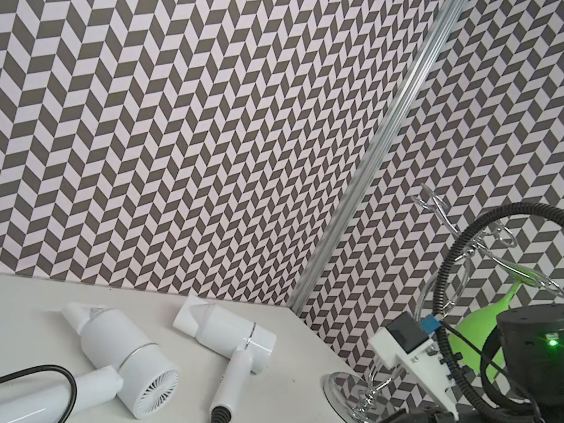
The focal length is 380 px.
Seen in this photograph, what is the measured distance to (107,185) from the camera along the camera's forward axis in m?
0.58

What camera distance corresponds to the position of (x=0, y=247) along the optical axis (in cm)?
49.2

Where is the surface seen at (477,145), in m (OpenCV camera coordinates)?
(0.378, -0.119, 0.850)

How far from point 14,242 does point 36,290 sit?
8.3 centimetres

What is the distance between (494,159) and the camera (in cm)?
82.5

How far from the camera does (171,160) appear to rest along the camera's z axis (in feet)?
2.10

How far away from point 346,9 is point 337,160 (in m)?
0.29

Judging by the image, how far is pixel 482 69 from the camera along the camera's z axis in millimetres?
873

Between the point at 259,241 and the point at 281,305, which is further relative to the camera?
the point at 281,305

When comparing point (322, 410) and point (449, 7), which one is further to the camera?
point (449, 7)

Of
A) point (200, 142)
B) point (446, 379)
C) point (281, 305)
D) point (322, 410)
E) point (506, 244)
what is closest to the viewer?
point (446, 379)

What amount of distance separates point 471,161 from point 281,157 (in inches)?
14.76

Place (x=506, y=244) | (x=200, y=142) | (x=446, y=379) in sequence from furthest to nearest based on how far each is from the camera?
(x=506, y=244) → (x=200, y=142) → (x=446, y=379)

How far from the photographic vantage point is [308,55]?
0.76 m

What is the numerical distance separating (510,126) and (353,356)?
545 mm

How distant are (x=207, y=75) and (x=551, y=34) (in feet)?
2.06

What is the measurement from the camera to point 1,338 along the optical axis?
376 mm

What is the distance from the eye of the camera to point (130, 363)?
383 mm

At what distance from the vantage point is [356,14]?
802 millimetres

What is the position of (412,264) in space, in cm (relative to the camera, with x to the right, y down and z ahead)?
(27.7, 11.2, 88.8)

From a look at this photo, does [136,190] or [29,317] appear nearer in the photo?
[29,317]

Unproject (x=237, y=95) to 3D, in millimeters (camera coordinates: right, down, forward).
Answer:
(-80, -186, 682)

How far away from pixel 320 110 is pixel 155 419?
64.5cm
